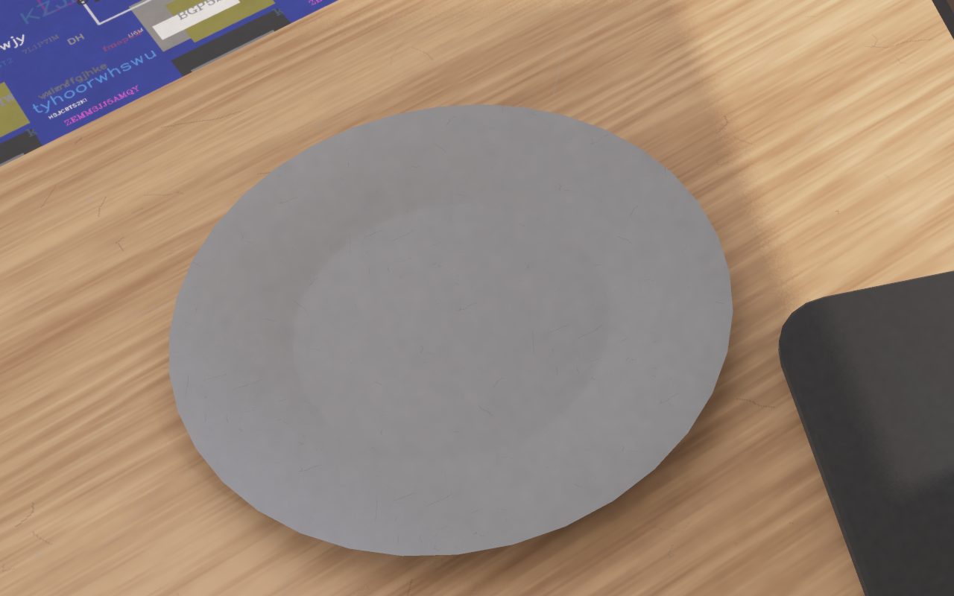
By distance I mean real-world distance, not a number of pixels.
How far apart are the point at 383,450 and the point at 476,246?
111mm

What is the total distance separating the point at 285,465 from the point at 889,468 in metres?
0.235

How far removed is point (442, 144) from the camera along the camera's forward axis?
68.8 centimetres

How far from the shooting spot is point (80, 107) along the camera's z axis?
1.682 metres

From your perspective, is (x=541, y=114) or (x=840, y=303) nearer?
(x=840, y=303)

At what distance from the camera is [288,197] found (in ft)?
2.221

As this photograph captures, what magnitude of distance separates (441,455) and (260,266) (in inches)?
5.13

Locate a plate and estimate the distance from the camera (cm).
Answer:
(450, 330), 63.1 cm

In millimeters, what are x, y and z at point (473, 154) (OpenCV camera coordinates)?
(-2, -67, 684)

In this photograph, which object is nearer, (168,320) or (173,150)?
(168,320)

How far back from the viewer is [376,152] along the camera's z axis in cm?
68.9

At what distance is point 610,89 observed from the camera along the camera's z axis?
28.21 inches

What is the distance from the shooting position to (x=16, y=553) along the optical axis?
23.29 inches

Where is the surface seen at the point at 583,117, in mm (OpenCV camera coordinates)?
(51, -87, 707)

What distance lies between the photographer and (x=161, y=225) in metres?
0.695

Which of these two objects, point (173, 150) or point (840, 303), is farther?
point (173, 150)

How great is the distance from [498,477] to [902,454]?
155mm

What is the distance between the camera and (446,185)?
680mm
